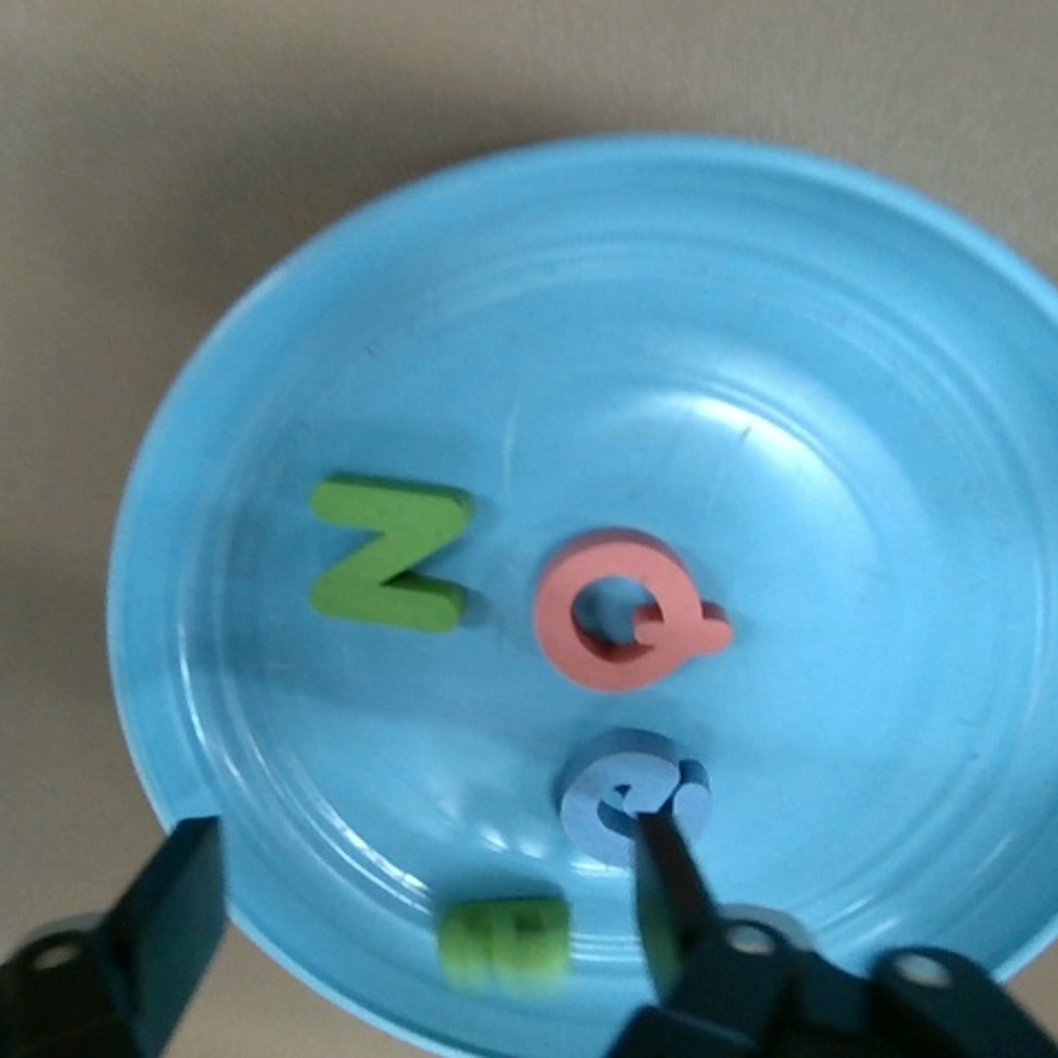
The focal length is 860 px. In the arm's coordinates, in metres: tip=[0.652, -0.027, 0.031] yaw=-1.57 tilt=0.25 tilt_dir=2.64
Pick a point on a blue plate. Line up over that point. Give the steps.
Blue plate: pixel (746, 353)
Spot straight below the gripper: (446, 766)
Error right in the image: about 0.057 m
Error up in the image: about 0.090 m
Image right, in the arm's axes = (cos(yaw), sin(yaw)) = (cos(-1.57), sin(-1.57)) = (0.001, -1.000)
Image up, in the arm's axes = (-sin(yaw), cos(yaw)) = (1.000, 0.001)
Move = error right * image right + error up * image up = 0.057 * (0.001, -1.000) + 0.090 * (1.000, 0.001) = (0.090, -0.057) m
Goal = tip + move = (0.652, -0.027) + (0.090, -0.057) = (0.742, -0.084) m
Length of the move = sqrt(0.090^2 + (-0.057)^2) = 0.107 m
Lined up before moving (within 0.02 m)? 0.107 >= 0.02, so no
